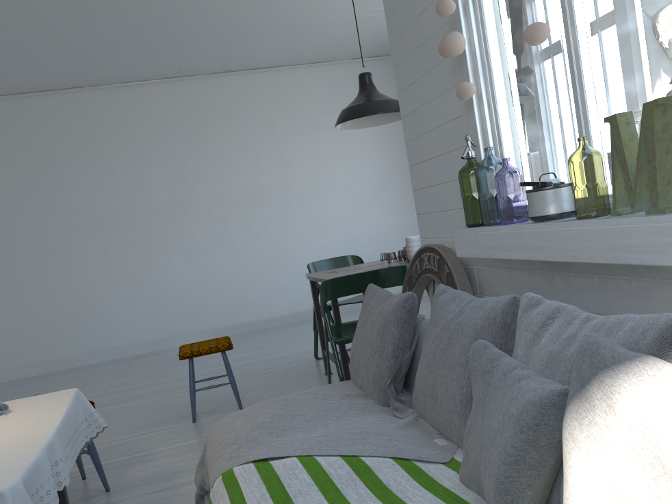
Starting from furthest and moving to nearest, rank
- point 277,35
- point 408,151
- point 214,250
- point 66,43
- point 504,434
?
point 214,250 > point 277,35 > point 66,43 > point 408,151 > point 504,434

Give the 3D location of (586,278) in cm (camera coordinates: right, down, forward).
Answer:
(91, 10, 221)

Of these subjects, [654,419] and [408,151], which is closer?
[654,419]

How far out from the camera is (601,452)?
45.6 inches

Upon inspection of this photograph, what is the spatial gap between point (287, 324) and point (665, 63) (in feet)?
24.3

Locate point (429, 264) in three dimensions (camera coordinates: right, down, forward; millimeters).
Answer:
(536, 73, 3474)

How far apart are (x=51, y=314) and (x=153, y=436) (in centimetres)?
439

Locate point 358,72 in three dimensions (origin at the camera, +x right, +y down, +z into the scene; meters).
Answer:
(0.33, -2.66, 9.07)

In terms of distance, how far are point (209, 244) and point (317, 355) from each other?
124 inches

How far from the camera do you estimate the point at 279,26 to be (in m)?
7.06

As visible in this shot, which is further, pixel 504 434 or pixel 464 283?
pixel 464 283

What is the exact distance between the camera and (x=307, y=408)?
8.86 ft

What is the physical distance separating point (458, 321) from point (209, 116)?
7.10 metres

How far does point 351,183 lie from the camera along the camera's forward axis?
29.7 ft

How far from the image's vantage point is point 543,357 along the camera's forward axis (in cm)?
158

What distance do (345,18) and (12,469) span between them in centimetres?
631

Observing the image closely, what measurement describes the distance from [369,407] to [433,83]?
1.69m

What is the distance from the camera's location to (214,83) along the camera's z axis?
338 inches

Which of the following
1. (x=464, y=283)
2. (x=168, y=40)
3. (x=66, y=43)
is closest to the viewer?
(x=464, y=283)

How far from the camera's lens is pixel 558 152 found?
2354mm

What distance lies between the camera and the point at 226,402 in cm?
512

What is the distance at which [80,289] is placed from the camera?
8.20m

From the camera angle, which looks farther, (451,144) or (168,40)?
(168,40)
